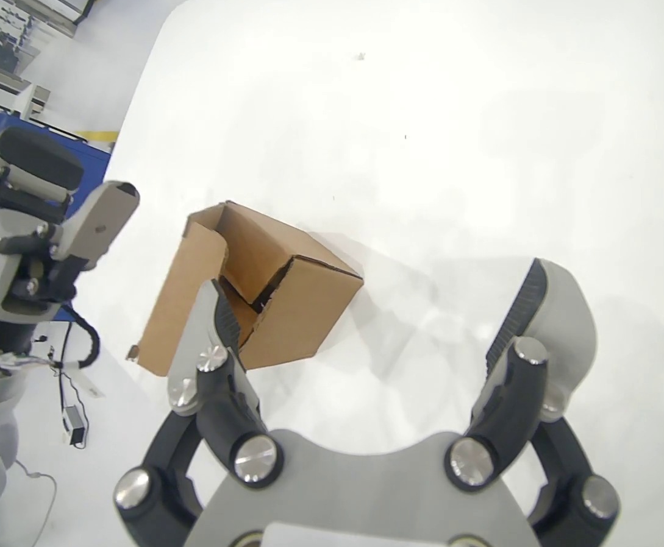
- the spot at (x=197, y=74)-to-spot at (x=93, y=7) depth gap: 389.2 cm
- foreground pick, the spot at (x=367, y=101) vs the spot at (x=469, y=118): The spot at (x=469, y=118)
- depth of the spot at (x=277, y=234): 18.5 cm
